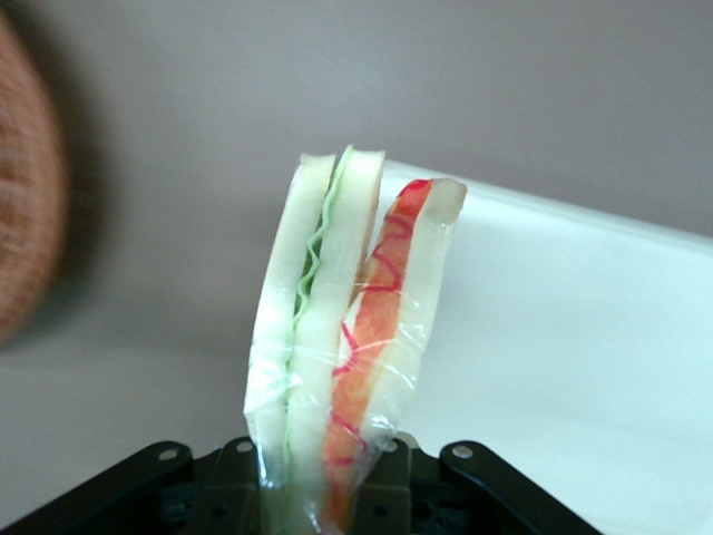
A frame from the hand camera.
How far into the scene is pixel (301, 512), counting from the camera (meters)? Its depth is about 0.106 meters.
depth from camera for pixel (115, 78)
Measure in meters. It's 0.277 meters away.
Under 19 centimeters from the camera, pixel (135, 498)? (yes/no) Yes
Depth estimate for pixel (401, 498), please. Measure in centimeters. Depth: 8.9 centimeters.
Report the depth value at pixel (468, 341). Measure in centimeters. Maybe 32.6 centimeters.
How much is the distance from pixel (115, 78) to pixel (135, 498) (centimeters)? 27.3 centimeters or so.
